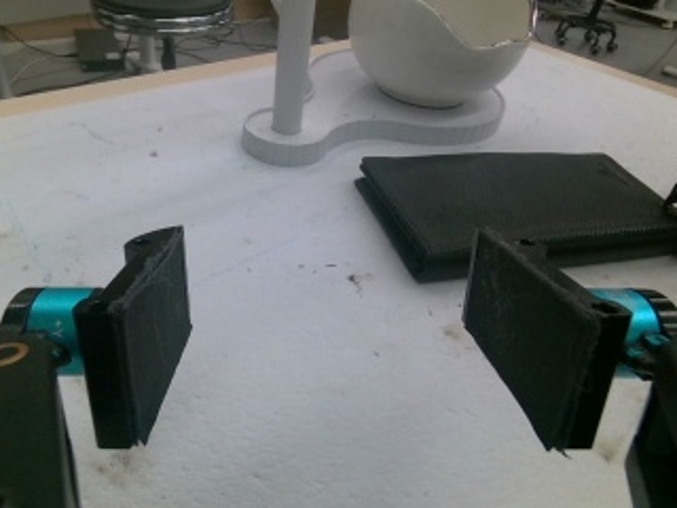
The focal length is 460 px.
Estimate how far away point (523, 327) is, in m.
0.089
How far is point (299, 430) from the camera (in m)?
0.160
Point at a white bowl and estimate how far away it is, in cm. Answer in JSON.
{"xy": [438, 47], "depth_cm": 30.5}
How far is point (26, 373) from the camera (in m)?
0.064
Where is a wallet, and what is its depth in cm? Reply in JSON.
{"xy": [559, 200], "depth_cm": 26.7}
